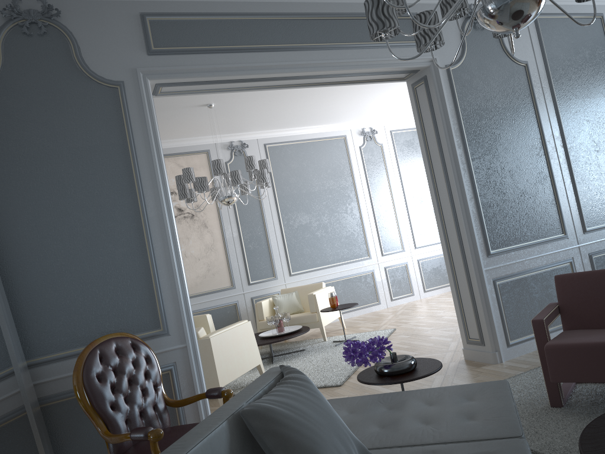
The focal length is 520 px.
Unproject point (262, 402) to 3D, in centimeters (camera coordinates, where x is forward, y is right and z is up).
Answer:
(138, -10, -49)

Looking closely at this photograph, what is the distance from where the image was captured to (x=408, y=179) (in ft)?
26.2

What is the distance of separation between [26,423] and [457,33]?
12.1ft

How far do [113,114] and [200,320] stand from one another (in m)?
3.48

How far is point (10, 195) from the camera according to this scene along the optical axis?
2671 millimetres

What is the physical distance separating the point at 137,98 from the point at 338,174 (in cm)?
480

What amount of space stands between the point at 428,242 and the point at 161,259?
5758mm

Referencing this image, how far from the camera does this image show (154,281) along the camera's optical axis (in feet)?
9.42

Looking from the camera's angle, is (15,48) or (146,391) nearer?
(146,391)

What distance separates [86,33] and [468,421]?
8.90ft

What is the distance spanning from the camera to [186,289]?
295cm

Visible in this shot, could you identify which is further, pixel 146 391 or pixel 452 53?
pixel 452 53

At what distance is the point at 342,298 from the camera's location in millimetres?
7312

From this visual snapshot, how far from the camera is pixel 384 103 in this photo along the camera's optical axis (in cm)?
692

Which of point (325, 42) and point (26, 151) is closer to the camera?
point (26, 151)

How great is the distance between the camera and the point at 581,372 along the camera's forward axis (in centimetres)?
248

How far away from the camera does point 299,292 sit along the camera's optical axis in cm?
655

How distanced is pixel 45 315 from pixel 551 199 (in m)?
3.61

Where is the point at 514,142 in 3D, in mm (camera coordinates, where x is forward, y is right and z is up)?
(4030, 1634, 582)

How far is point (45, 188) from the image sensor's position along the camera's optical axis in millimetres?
2735

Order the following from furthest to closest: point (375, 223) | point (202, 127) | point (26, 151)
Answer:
point (375, 223) → point (202, 127) → point (26, 151)

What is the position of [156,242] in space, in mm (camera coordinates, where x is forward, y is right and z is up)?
(2913, -810, -138)

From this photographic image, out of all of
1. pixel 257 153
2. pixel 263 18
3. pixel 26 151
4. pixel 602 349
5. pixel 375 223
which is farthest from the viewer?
pixel 375 223
